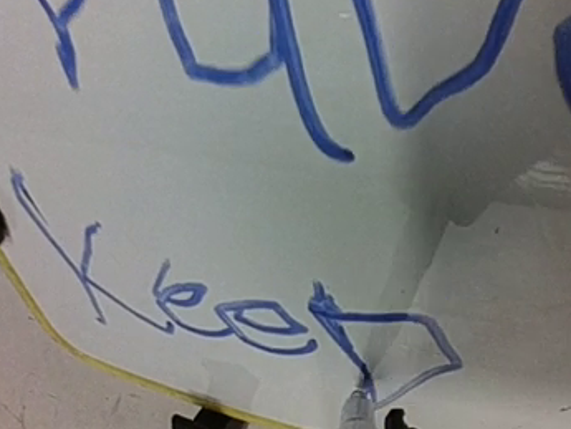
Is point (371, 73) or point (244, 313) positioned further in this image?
point (244, 313)

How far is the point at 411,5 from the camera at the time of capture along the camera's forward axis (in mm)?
73

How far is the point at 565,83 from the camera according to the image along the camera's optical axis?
0.07 metres

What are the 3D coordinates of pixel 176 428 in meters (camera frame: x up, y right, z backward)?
(-0.077, -0.040, -0.194)

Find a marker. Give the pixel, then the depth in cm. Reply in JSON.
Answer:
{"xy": [356, 408], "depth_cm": 10.6}

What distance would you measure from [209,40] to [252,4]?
0.01 meters

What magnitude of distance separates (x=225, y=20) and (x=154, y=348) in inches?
4.97

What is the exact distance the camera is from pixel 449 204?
0.10 meters

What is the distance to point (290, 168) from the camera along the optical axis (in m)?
0.10

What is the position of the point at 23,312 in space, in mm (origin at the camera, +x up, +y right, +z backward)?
(-51, -132, -267)

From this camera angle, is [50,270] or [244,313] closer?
[244,313]

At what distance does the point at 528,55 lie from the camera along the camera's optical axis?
7.1cm

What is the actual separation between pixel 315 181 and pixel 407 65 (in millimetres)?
31

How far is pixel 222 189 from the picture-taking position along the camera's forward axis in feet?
0.38

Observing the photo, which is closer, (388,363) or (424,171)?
(424,171)

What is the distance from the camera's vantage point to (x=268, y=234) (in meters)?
0.12

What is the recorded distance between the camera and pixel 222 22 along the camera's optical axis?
8.7 cm

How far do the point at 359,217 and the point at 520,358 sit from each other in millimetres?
53
